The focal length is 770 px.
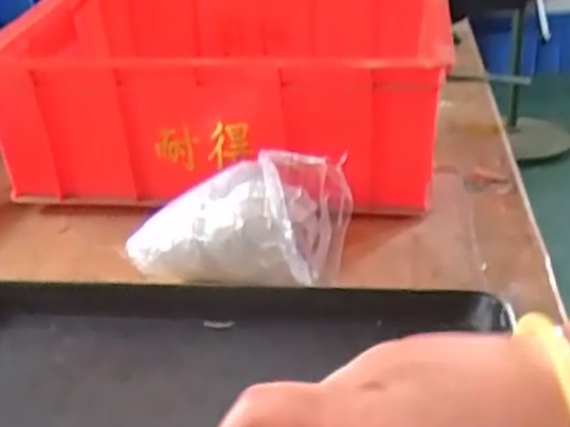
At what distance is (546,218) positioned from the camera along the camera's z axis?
7.243 feet

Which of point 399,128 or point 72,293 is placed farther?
point 399,128

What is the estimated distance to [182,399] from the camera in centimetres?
44.9

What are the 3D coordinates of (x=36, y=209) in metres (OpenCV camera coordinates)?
(-0.228, -0.004, 0.695)

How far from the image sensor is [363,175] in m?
0.66

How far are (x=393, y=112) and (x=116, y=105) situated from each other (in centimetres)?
22.7

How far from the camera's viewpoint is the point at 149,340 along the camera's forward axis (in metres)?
0.51

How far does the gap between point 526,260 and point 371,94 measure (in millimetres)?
179

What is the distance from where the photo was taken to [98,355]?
0.50 meters

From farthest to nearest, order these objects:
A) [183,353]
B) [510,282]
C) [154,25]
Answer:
[154,25]
[510,282]
[183,353]

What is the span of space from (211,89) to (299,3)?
0.28 meters

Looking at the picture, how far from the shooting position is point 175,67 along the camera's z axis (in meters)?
0.60

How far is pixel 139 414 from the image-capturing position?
0.44 metres

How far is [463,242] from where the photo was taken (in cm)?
61.8

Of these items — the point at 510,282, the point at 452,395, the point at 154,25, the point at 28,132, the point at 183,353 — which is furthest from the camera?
the point at 154,25

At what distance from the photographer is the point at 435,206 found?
0.66 m

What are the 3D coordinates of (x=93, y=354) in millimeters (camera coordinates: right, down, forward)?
(-125, 92, 499)

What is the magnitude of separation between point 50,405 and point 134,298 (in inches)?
4.01

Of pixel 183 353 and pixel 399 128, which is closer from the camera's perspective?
pixel 183 353

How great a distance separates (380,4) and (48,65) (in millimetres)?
394

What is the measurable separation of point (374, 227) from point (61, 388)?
0.947ft

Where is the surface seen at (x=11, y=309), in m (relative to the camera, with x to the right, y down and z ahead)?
(-0.192, 0.067, 0.535)

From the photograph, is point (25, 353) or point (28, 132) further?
point (28, 132)
